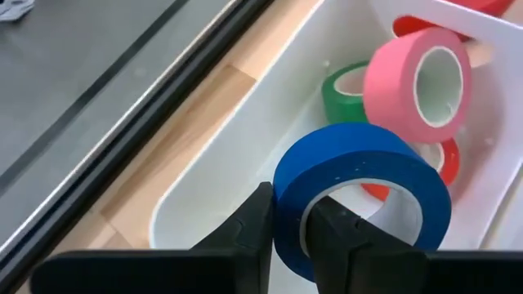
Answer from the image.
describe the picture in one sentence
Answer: A black gripper holds a roll of blue tape over a white container with pink, green and red rolls in it.
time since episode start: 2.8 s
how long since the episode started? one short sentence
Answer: It has been 2.8 s since the episode started.
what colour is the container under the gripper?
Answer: white
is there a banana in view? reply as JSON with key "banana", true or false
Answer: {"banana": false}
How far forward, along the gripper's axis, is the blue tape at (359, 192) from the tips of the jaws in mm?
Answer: Around 91 millimeters.
